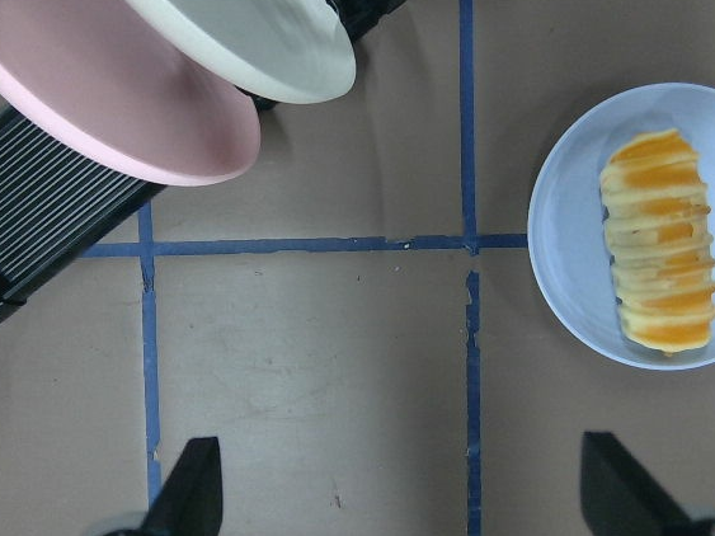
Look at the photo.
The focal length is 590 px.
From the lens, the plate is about 0.428 meters away.
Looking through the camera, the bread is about 0.388 meters away.
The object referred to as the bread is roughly 0.153 meters long.
